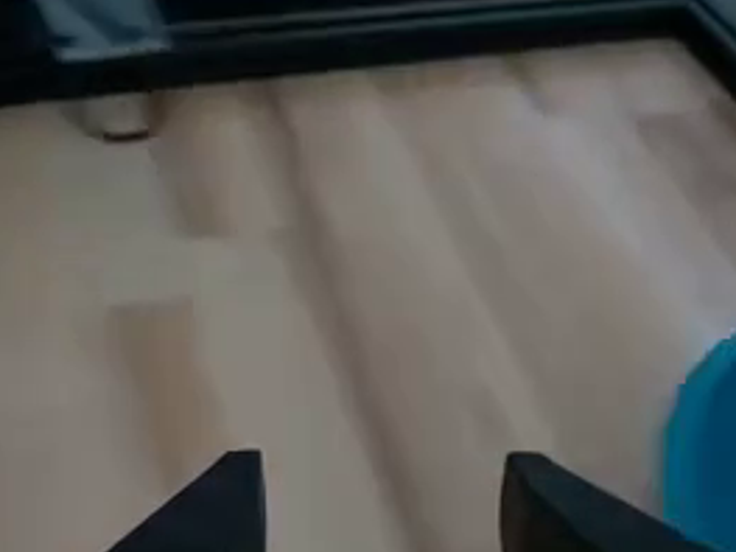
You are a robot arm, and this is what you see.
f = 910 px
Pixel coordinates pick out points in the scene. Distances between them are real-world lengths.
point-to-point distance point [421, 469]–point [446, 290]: 8 cm
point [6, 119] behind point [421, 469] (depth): 9 cm
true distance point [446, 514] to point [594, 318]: 11 cm
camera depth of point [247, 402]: 30 cm
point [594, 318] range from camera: 35 cm
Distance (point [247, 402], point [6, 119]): 18 cm
